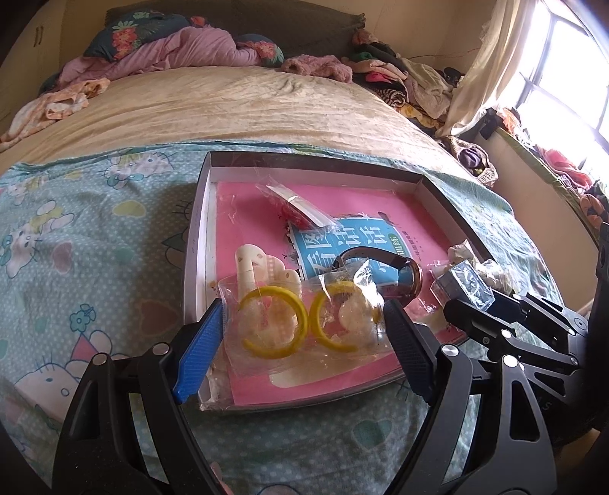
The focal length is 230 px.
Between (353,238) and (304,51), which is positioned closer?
(353,238)

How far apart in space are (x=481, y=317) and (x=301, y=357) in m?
0.11

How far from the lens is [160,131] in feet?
0.99

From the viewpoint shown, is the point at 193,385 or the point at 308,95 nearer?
the point at 193,385

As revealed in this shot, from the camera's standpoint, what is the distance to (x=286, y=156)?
24.3 cm

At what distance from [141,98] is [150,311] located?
2.100 feet

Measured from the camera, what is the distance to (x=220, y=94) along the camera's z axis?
1.613 ft

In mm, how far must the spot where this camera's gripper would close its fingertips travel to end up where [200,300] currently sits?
64

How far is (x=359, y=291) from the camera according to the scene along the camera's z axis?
0.396ft

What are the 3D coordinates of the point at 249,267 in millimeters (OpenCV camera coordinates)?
(-34, 15, 141)

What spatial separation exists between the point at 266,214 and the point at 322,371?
14.6 cm

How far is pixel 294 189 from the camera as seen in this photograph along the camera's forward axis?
256mm

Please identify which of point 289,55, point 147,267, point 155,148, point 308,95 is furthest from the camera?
point 289,55

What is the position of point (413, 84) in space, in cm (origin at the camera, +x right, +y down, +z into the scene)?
(77.3, -111.3, 123.7)

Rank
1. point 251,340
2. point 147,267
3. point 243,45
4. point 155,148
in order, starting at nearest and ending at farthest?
point 251,340 → point 147,267 → point 155,148 → point 243,45

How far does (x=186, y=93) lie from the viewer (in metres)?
0.48

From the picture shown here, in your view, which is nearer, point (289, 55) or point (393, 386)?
point (393, 386)

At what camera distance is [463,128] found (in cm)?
125.0

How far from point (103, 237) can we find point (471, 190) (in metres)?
0.61

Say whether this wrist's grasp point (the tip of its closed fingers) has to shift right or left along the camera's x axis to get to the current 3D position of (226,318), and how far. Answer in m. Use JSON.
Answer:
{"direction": "left", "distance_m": 0.041}

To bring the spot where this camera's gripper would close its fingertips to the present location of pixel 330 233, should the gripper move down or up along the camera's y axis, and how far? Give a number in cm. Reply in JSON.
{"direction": "up", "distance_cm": 4.4}

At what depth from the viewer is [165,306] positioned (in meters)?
0.14

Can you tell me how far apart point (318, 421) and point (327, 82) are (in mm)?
1262

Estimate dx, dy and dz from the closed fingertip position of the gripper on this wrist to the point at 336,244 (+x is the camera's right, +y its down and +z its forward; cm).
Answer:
(3.0, -3.4, 7.9)

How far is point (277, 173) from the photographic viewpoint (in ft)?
0.82

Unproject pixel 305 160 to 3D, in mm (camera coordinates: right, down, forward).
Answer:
(2, -92, 254)

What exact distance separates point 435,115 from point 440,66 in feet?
2.68
